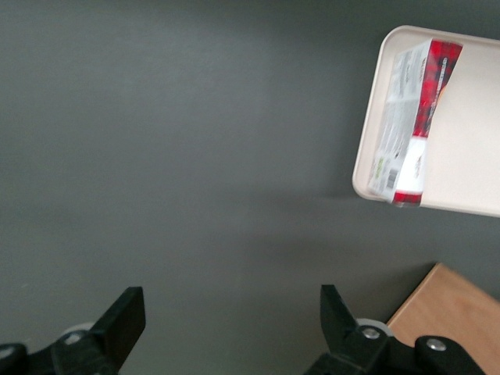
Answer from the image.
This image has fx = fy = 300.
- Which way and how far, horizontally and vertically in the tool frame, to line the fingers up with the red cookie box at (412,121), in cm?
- Right 23.1 cm; up 10.5 cm.
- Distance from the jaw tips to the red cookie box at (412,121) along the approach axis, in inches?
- About 10.4 in.
